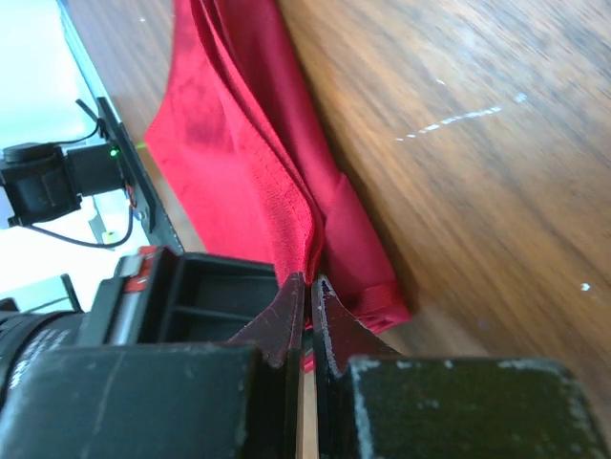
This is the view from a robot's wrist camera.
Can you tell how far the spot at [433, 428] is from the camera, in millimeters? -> 30 millimeters
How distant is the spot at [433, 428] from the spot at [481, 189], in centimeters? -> 9.8 centimeters
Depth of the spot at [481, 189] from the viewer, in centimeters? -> 11.4 centimeters
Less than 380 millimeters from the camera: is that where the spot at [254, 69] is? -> yep
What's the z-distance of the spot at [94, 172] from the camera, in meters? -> 0.474 meters
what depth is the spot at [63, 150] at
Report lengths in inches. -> 18.2 inches
